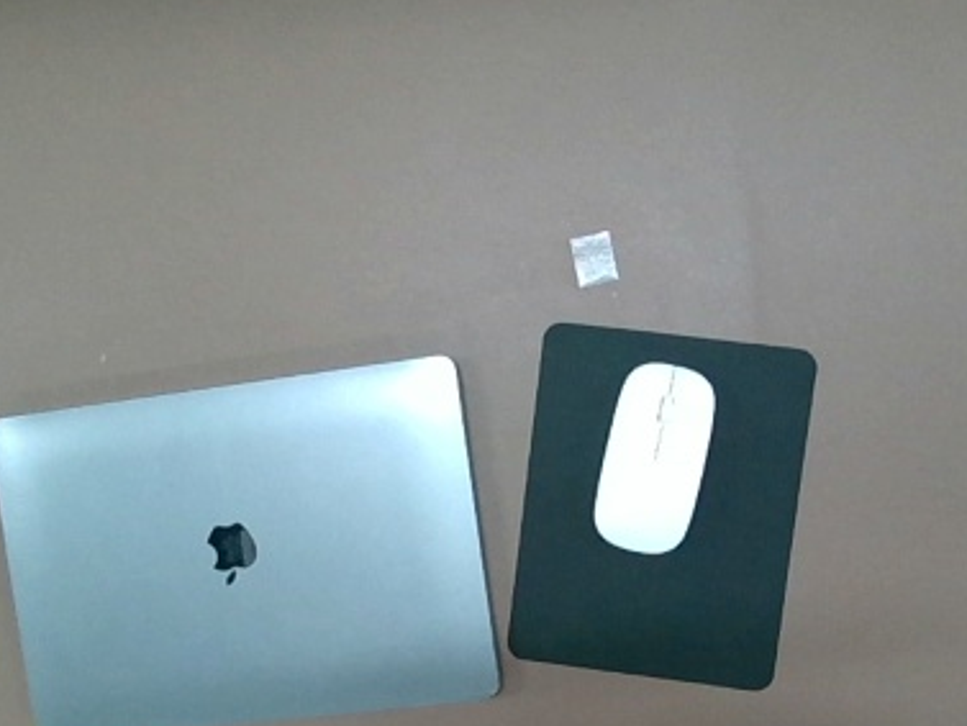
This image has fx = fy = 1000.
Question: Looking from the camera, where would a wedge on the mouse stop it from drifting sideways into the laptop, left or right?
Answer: left

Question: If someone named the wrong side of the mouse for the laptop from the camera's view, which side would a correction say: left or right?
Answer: left

